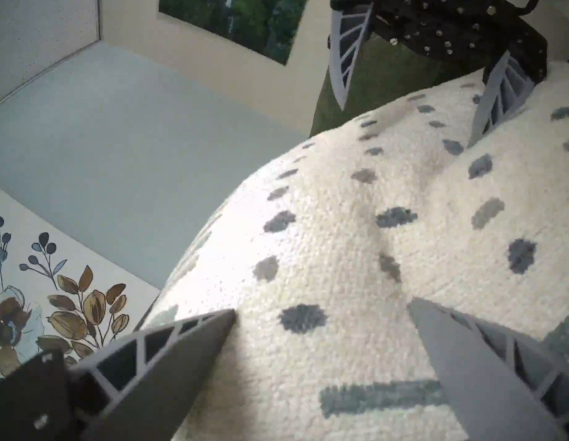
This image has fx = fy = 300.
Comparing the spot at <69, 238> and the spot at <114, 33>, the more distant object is the spot at <114, 33>.
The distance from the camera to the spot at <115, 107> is 1.53 m.
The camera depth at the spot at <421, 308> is 0.10 m.
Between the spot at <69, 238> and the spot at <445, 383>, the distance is 1.30 m.
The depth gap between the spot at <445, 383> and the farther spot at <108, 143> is 1.31 m.
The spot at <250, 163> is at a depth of 1.57 m.
